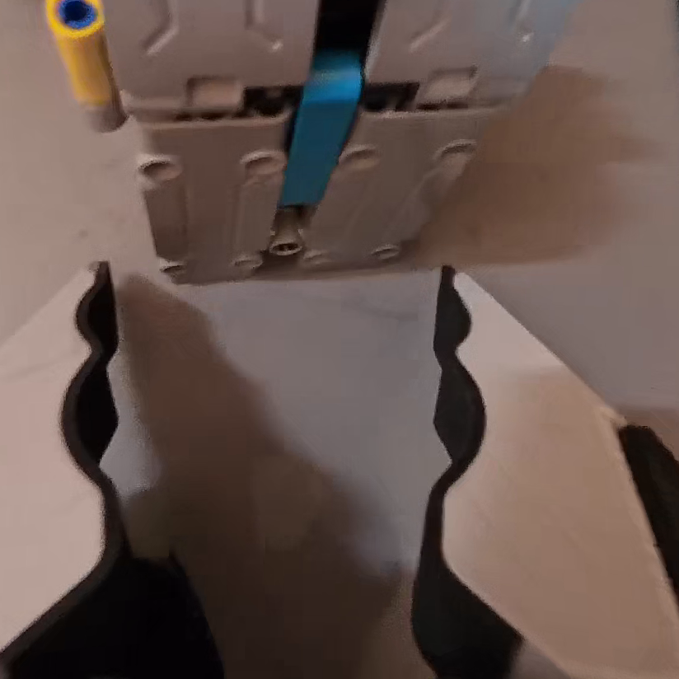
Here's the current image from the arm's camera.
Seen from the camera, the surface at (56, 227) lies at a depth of 16 centimeters.
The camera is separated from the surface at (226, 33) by 7 centimeters.
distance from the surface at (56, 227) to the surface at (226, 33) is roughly 10 centimeters
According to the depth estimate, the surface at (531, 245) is 18 centimeters from the camera.
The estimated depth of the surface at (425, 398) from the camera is 16 centimeters.
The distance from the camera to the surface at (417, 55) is 8 centimeters.
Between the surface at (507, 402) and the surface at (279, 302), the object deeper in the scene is the surface at (279, 302).
